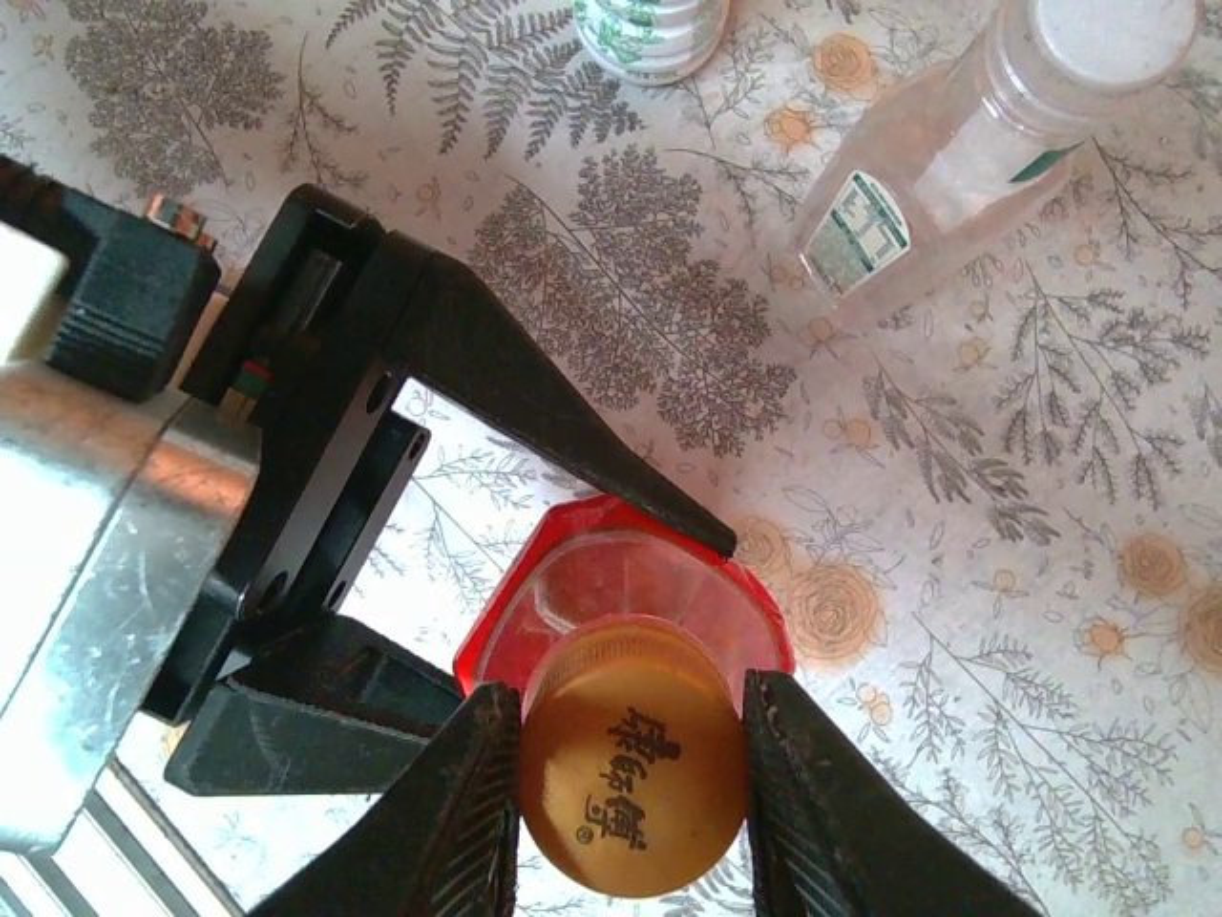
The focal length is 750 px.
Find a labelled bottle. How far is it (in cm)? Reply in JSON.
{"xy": [969, 144], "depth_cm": 20.2}
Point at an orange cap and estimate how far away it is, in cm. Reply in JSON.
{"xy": [634, 746], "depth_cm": 9.0}
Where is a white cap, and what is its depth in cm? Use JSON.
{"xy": [1117, 46], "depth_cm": 16.4}
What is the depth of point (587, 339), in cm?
32.1
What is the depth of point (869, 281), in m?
0.28
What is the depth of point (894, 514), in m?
0.32
